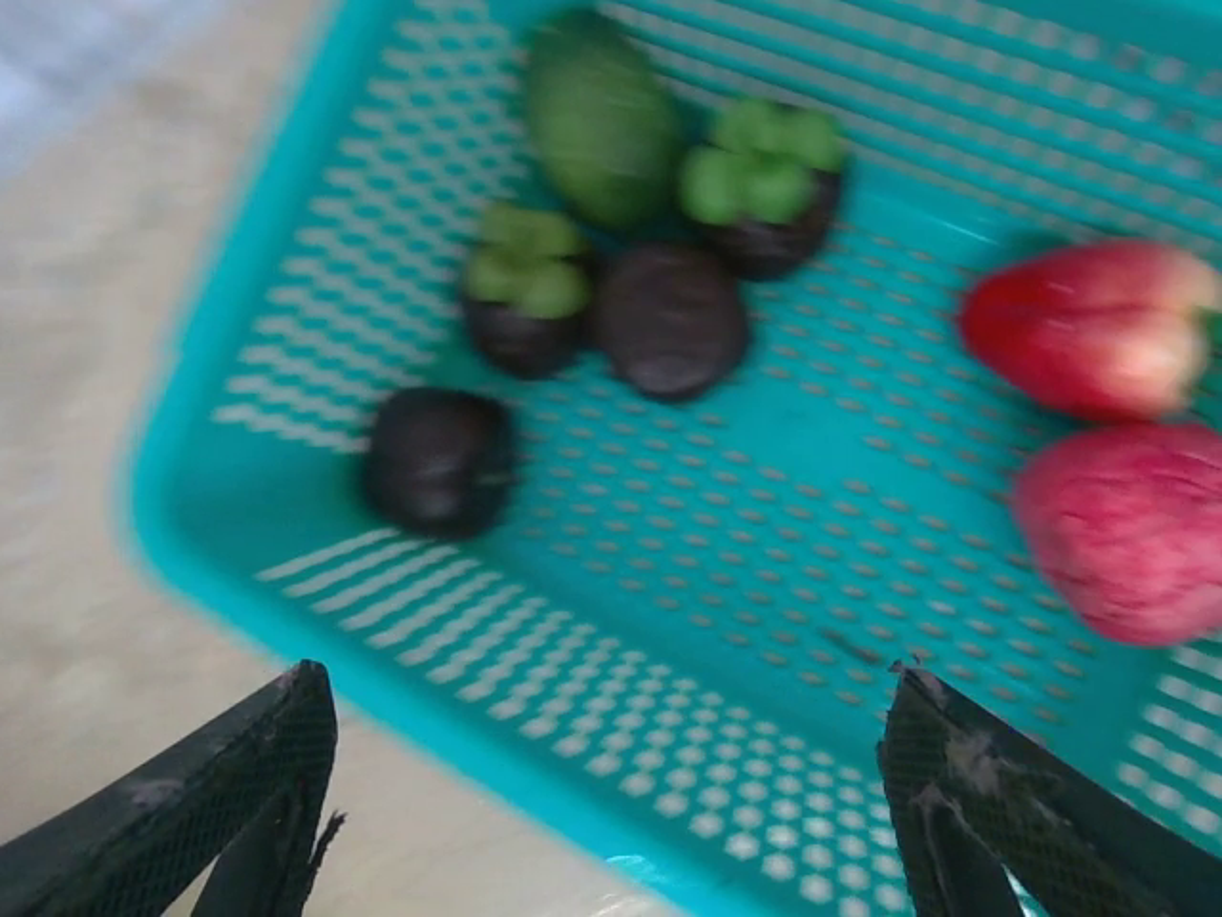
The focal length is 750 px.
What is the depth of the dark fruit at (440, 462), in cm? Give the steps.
True span ≈ 5.6 cm
Edges: (368, 444), (514, 481)
Apparent span = √((514 − 368)² + (481 − 444)²) = 151 px
Depth = focal length × true span / apparent span = 750 × 5.6 / 151 = 27.8 cm
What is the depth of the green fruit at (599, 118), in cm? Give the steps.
True span ≈ 5.1 cm
Edges: (539, 166), (656, 74)
Apparent span = √((656 − 539)² + (166 − 74)²) = 149 px
Depth = focal length × true span / apparent span = 750 × 5.1 / 149 = 25.7 cm
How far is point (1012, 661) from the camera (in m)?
0.266
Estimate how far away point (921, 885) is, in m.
0.080
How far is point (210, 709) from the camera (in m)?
0.332
